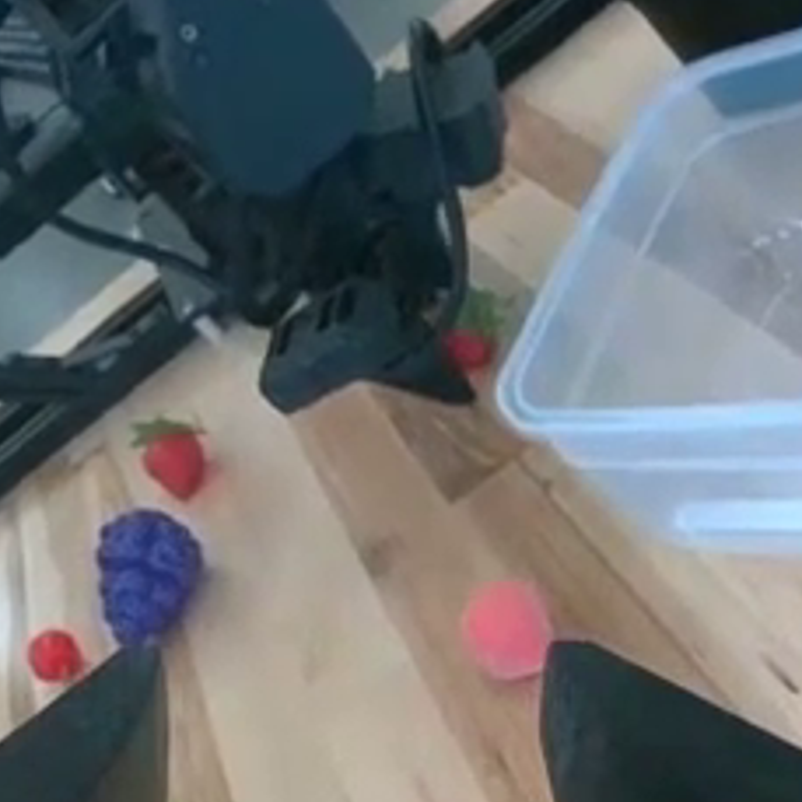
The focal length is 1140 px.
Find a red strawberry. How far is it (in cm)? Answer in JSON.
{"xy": [169, 446], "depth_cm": 59.1}
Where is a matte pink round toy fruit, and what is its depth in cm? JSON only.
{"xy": [506, 618], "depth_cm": 37.8}
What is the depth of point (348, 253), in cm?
42.5
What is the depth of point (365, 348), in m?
0.41
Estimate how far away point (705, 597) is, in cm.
36.2
